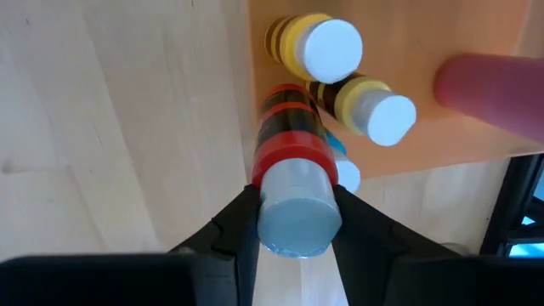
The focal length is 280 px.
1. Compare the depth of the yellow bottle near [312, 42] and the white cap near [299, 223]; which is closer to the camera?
The white cap
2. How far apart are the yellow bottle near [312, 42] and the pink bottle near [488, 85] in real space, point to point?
0.160 meters
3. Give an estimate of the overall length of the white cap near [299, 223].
0.034 meters
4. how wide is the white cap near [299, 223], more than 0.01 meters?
Yes
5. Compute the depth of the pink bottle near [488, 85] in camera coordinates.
0.197 meters
